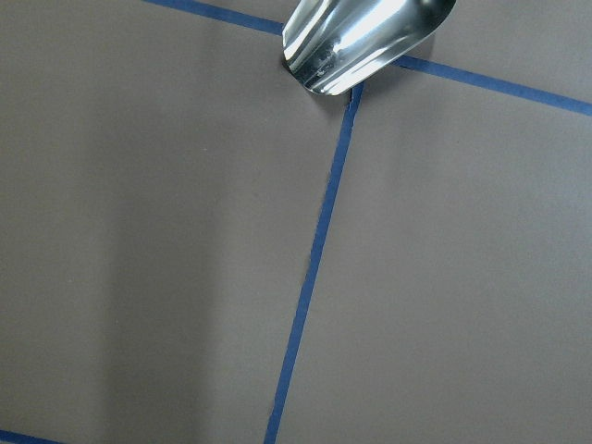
Query: If I'm looking through this camera, how far away is pixel column 227, row 279 (cm)? Leave out the unit.
Result: 37.3
Query: Report the depth value at pixel column 476, row 344. In cm, please. Leave out the unit.
Result: 38.6
Query: distance from camera to pixel column 239, row 22 (cm)? Leave out the unit.
Result: 35.3
Query: How far off is pixel column 448, row 123 from whoever took this picture (cm)? Leave out the unit.
Result: 36.6
